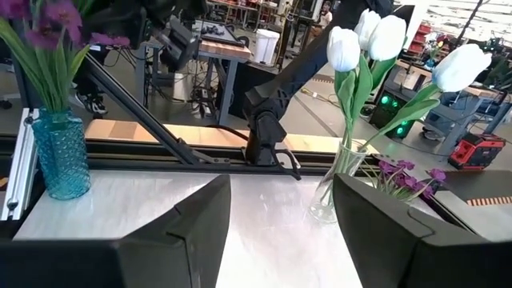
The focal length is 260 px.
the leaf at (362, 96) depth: 323 millimeters
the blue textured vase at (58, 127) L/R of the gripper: Left
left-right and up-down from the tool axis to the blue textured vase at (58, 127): 270 millimeters to the left; 45 millimeters down
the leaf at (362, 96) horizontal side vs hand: Right
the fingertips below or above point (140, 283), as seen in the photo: Above
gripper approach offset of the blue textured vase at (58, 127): 225 millimeters
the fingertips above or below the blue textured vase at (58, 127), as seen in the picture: Below
